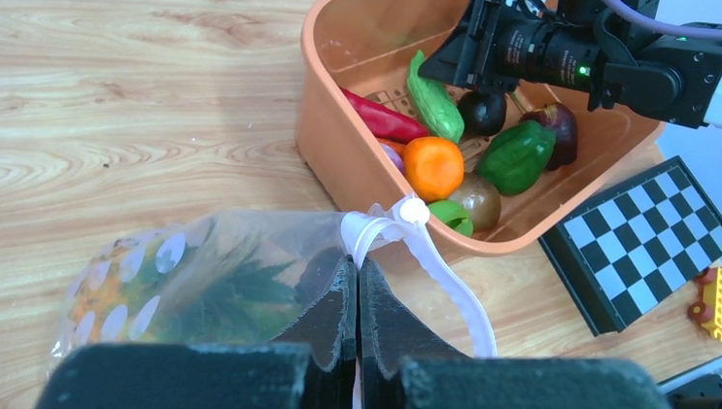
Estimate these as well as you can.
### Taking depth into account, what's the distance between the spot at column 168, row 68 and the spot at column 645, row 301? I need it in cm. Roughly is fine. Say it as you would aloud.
Sixty-four centimetres

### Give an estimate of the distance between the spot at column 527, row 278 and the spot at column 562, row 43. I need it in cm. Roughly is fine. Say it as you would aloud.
Twenty-eight centimetres

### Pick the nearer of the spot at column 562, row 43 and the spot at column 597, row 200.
The spot at column 562, row 43

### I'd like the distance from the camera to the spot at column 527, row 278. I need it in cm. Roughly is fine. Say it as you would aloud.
Fifty-two centimetres

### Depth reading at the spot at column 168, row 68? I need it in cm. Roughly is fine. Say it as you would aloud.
Forty-nine centimetres

